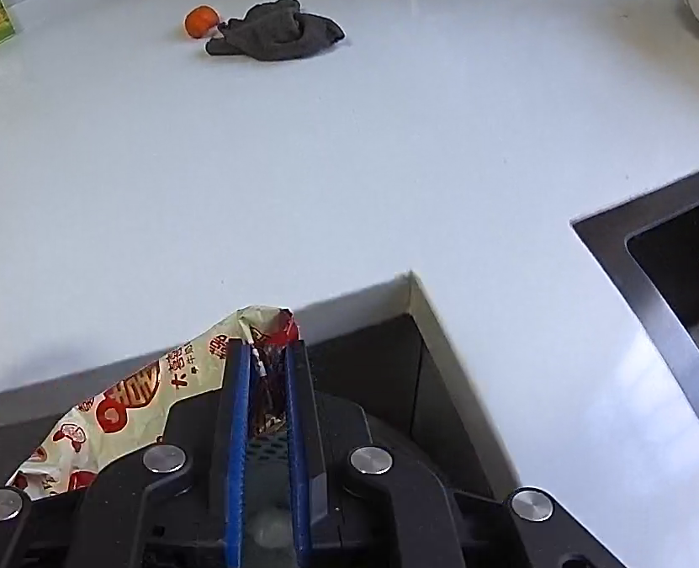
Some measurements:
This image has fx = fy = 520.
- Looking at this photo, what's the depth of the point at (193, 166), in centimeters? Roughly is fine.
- The point at (193, 166) sits about 32 centimeters away.
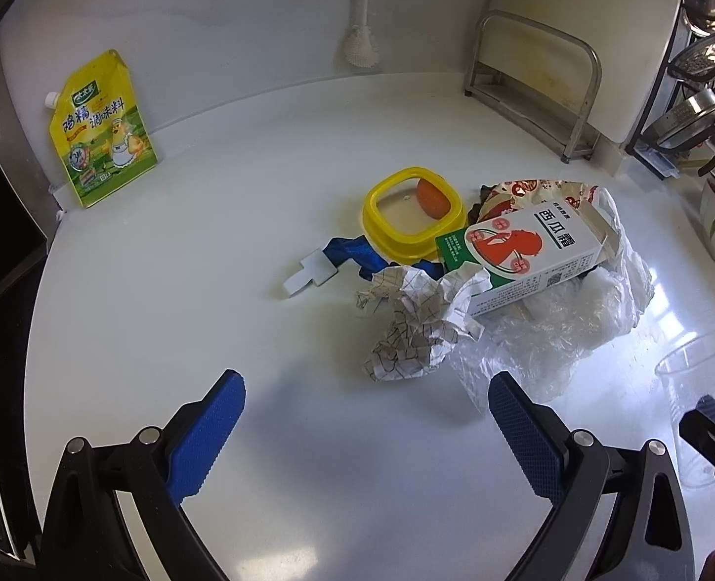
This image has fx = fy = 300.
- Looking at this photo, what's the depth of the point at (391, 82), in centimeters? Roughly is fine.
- The point at (391, 82) sits about 36 centimeters away.
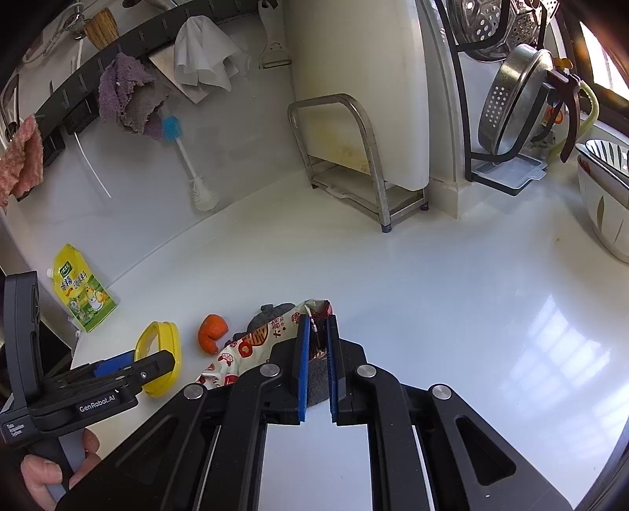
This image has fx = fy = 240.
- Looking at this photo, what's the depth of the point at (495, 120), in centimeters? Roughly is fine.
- The point at (495, 120) sits about 16 centimeters away.
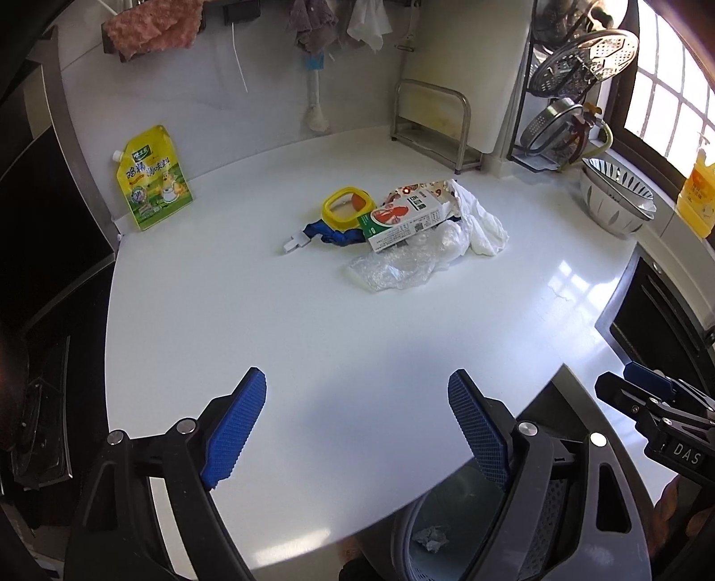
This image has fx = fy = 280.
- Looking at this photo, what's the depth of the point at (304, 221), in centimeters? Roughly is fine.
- The point at (304, 221) sits about 38 centimeters away.
